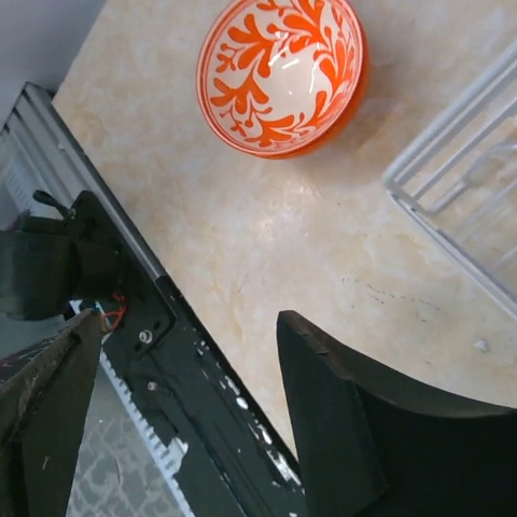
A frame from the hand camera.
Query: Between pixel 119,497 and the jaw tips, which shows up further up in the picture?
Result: In the picture, the jaw tips appear further up.
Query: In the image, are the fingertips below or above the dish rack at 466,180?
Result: The fingertips appear below the dish rack at 466,180 in the image.
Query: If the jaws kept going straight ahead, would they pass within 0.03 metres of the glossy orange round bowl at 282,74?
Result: Nope
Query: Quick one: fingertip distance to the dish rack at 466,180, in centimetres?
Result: The gap is 23.1 centimetres.
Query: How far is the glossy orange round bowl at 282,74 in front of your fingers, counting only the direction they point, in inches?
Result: Something like 9.4 inches.
